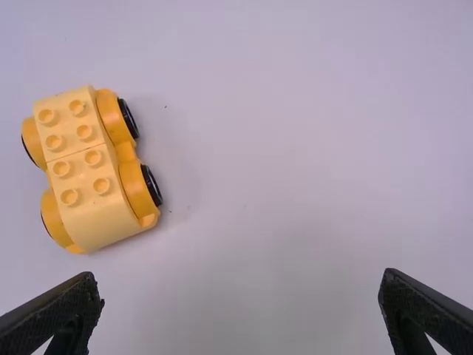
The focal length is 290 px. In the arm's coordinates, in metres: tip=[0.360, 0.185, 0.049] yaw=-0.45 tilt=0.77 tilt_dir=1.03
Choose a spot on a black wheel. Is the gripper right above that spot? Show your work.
Black wheel: at (150, 180)
Where the gripper would land: (228, 281)
Gap right in the image ≈ -0.044 m
Gap up in the image ≈ 0.054 m
Image right, in the arm's axes = (cos(yaw), sin(yaw)) = (cos(-0.45), sin(-0.45)) = (0.900, -0.435)
Image up, in the arm's axes = (-sin(yaw), cos(yaw)) = (0.435, 0.900)
Move = gap right * image right + gap up * image up = -0.044 * (0.900, -0.435) + 0.054 * (0.435, 0.900) = (-0.016, 0.068) m
Target = tip + move = (0.360, 0.185) + (-0.016, 0.068) = (0.344, 0.253) m
Length of the move = sqrt((-0.016)^2 + 0.068^2) = 0.070 m
Lined up (within 0.02 m)? 0.070 >= 0.02, so no
